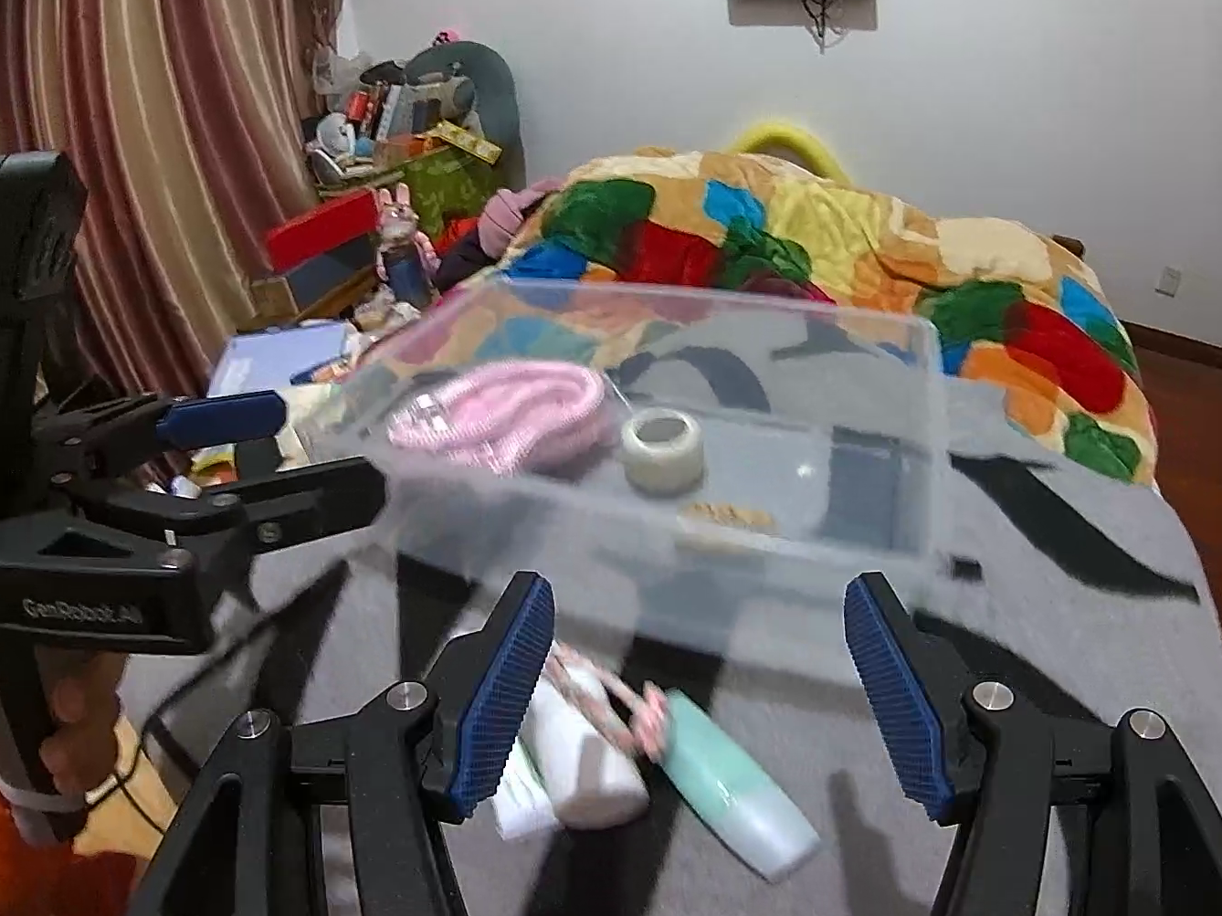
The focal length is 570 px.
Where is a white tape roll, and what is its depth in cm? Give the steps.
Pixel: (662, 450)
Edge pixels: (657, 408), (667, 495)
Span in pixels = √((667 - 657)² + (495 - 408)²) = 88 px
Physical span ≈ 4.3 cm
Depth = focal length × physical span / span in pixels = 570 × 4.3 / 88 = 27.9 cm
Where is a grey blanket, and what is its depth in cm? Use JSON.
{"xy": [1073, 570], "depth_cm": 21.4}
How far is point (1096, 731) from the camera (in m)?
0.064
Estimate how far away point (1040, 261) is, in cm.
64.8
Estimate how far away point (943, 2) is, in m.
1.054
